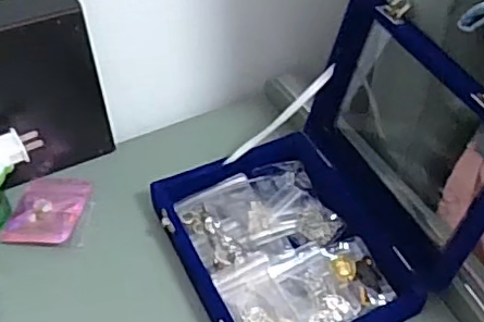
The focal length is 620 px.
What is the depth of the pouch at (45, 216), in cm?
54.4
